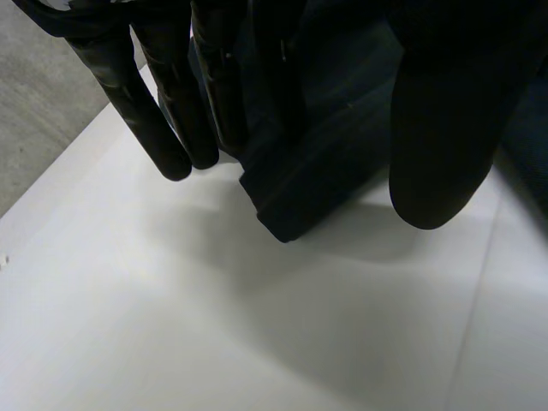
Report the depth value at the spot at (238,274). 21 centimetres
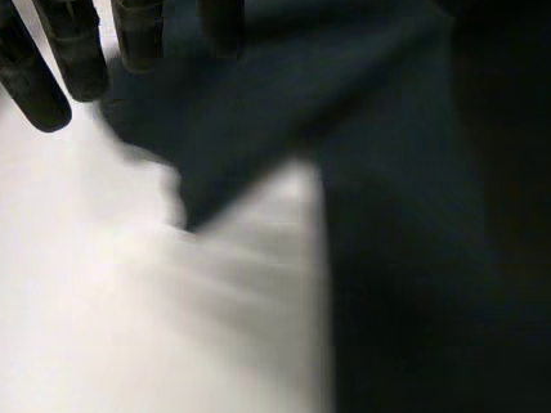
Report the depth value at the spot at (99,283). 35 centimetres
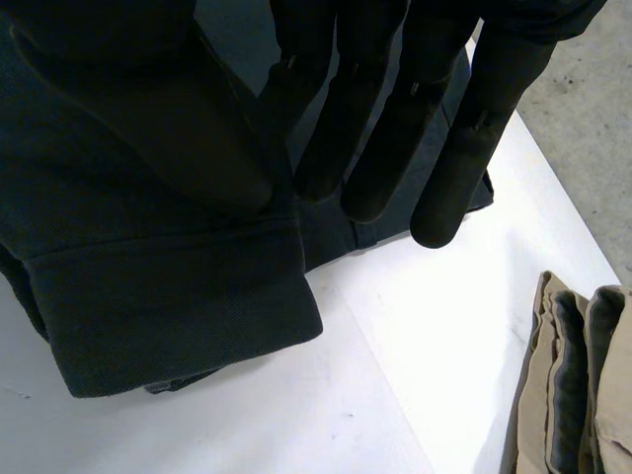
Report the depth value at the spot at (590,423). 26 centimetres
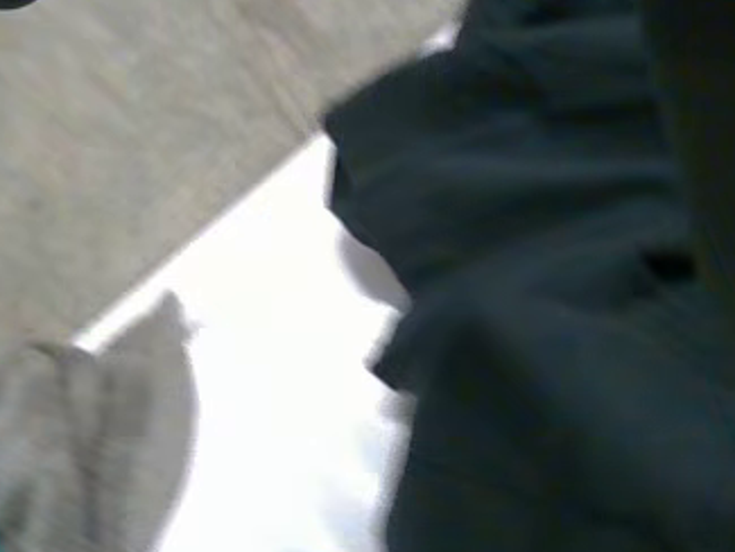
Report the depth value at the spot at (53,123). 65 centimetres
